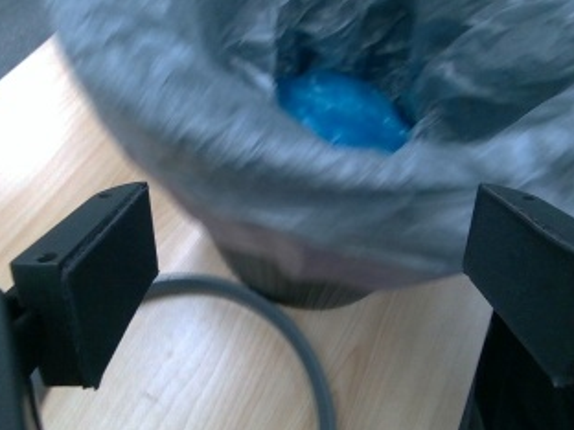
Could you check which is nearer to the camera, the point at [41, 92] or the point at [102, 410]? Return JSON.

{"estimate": "point at [102, 410]"}

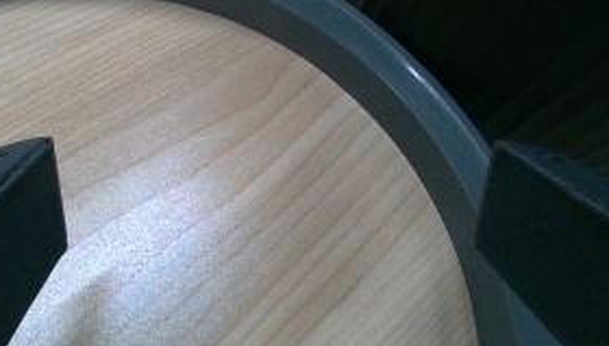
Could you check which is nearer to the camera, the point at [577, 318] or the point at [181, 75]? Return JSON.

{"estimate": "point at [577, 318]"}

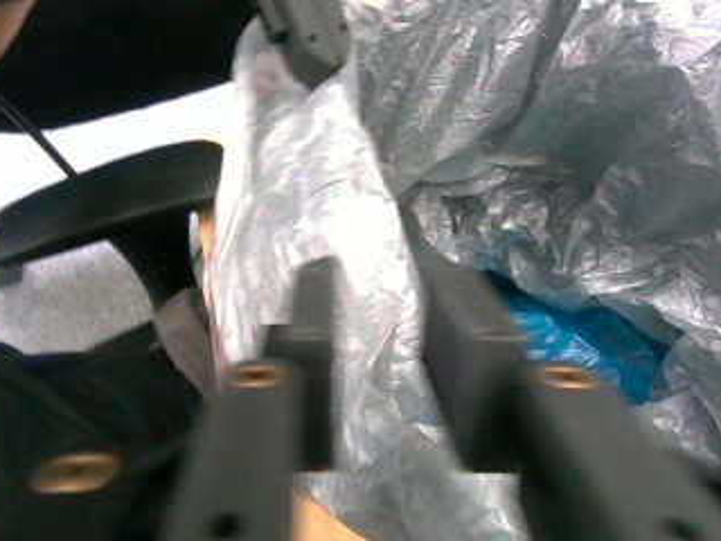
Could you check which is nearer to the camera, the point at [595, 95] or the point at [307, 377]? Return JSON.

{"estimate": "point at [307, 377]"}

